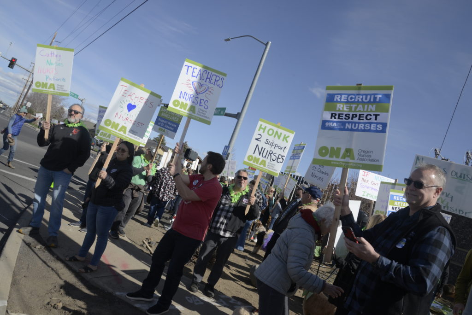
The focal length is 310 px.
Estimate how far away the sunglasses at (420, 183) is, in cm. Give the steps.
Edges: (404, 178), (437, 187)
Real span ≈ 18.6 cm
Apparent span = √((437 - 404)² + (187 - 178)²) = 34 px
Depth = focal length · real span / apparent span = 310 · 18.6 / 34 = 169.6 cm
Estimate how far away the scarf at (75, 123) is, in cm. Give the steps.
Edges: (64, 123), (83, 124)
Real span ≈ 25.5 cm
Apparent span = √((83 - 64)² + (124 - 123)²) = 19 px
Depth = focal length · real span / apparent span = 310 · 25.5 / 19 = 416.1 cm
